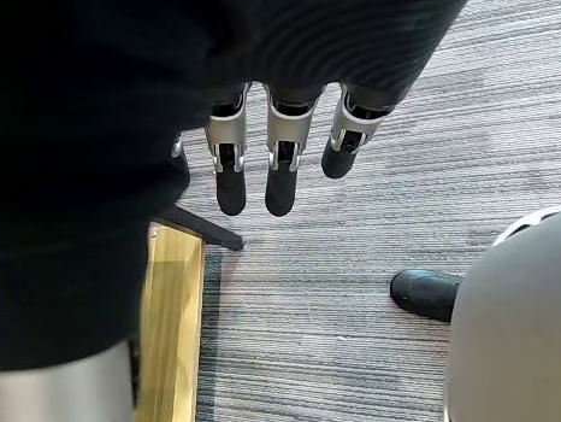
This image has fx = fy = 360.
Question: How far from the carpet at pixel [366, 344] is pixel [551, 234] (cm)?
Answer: Around 41.1 cm, point to point.

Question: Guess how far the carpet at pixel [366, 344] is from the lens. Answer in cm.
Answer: Around 52.9 cm.

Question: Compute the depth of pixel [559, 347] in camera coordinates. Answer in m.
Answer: Somewhere near 0.140 m.

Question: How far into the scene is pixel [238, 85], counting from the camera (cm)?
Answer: Depth: 7.9 cm.

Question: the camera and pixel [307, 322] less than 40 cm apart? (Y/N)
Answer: N

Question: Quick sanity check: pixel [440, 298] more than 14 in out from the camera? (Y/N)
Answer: Y

